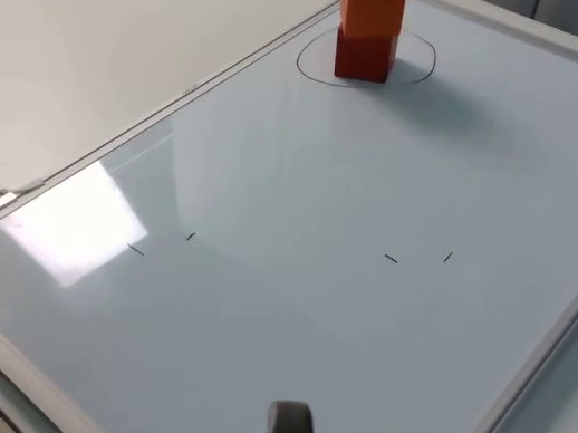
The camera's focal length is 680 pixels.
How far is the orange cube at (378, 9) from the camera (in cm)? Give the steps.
Physical size ≈ 5.2 cm
Edge pixels: (340, 9), (403, 9)
Size in pixels = 403 − 340 = 63 px
Distance from the camera = focal length × physical size ÷ size in pixels = 680 × 5.2 ÷ 63 = 56.1 cm
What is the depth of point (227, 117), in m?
0.617
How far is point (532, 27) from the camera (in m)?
0.709
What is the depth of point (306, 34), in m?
0.707
